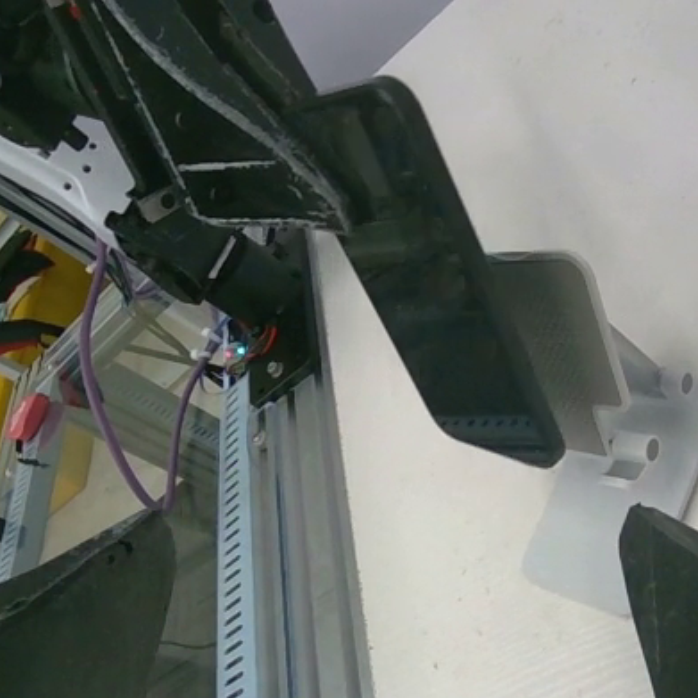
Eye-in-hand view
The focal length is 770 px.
Physically, the phone is about 14.6 cm in length.
From the lens, the phone is about 24.8 cm away.
